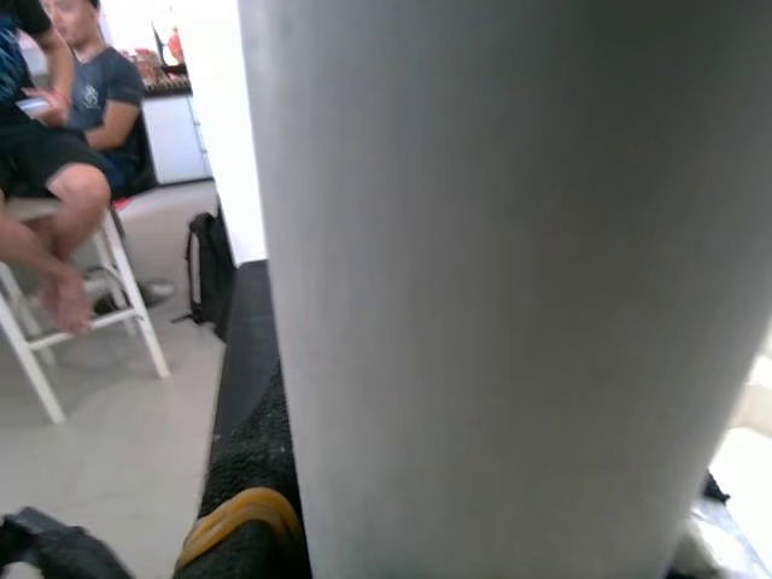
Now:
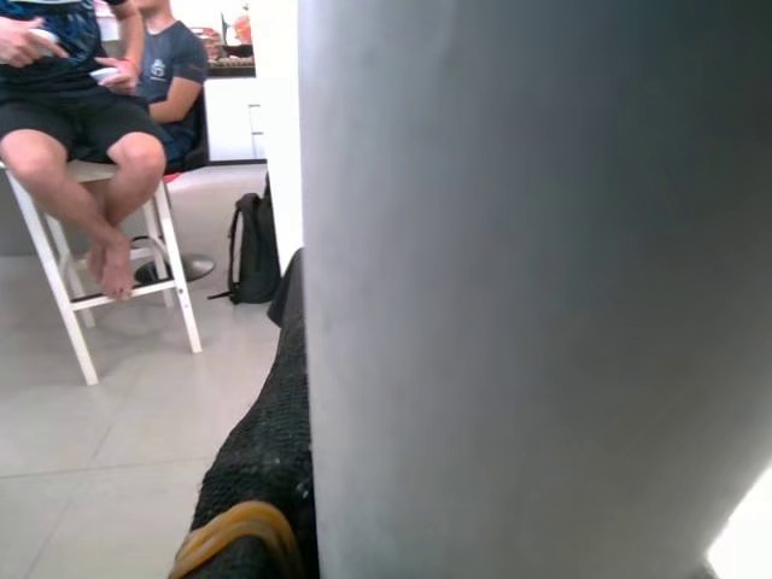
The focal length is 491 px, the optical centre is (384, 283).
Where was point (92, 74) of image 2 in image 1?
[22, 108]
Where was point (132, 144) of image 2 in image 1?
[72, 176]
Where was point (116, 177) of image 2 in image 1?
[59, 211]
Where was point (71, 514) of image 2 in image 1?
hidden
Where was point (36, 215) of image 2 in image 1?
out of view
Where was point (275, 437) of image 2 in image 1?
on the gripper
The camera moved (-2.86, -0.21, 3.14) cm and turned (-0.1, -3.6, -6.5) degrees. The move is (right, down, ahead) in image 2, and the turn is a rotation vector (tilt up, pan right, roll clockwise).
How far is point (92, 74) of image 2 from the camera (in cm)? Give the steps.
Match in image 1: (22, 108)
Lens distortion: small
Without the rotation = (22, 108) rotated by (0.1, 3.6, 6.5) degrees = (88, 78)
Parallax in x = 88 − 92 = -4 px, too small to triangulate
Depth ≈ 109.4 cm
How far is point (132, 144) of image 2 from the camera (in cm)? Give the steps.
Match in image 1: (72, 176)
Lens distortion: small
Without the rotation = (72, 176) rotated by (0.1, 3.6, 6.5) degrees = (127, 147)
Parallax in x = 127 − 132 = -5 px, too small to triangulate
Depth ≈ 112.7 cm
